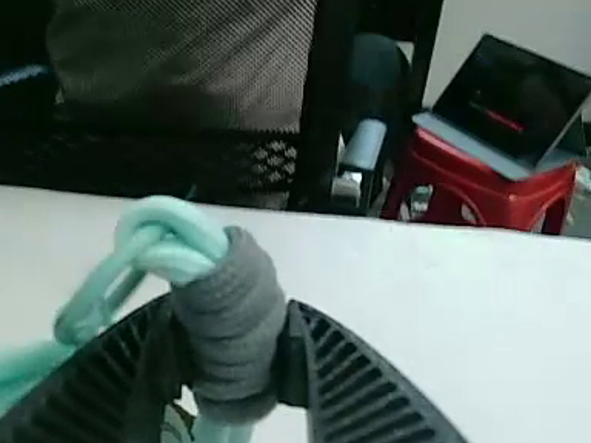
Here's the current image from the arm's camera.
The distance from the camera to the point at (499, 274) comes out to 19.0 inches.
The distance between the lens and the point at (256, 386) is 5.1 inches.
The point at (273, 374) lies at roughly 5.2 inches from the camera.
